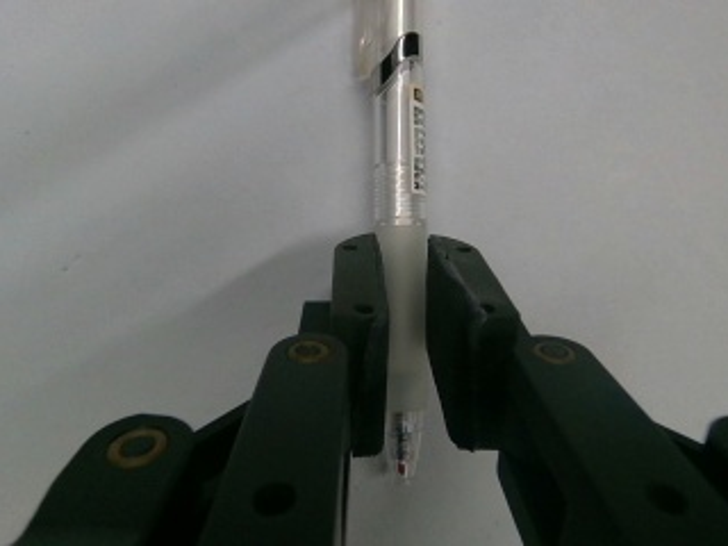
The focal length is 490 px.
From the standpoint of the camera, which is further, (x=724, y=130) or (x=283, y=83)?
(x=724, y=130)

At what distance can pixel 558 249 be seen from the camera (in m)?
0.123

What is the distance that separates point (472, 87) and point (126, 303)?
0.313ft

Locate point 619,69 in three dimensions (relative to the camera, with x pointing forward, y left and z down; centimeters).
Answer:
(13.0, -6.9, -5.4)

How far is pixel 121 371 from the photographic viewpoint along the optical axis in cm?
10.4

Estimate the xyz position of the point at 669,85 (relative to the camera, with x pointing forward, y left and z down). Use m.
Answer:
(0.133, -0.084, -0.051)

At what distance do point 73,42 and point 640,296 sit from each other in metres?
0.148

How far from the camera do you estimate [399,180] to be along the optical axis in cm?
9.7

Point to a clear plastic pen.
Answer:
(401, 171)

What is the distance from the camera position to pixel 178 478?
56mm

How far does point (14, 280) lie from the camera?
0.101m

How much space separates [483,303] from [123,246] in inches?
3.00

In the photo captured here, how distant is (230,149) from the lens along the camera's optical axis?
11.1 centimetres

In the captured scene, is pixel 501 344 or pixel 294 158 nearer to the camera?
pixel 501 344

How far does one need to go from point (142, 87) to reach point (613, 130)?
11.6 cm

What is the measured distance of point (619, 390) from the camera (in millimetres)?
66

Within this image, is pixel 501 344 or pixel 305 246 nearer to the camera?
pixel 501 344

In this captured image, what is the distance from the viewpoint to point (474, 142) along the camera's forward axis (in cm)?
12.1
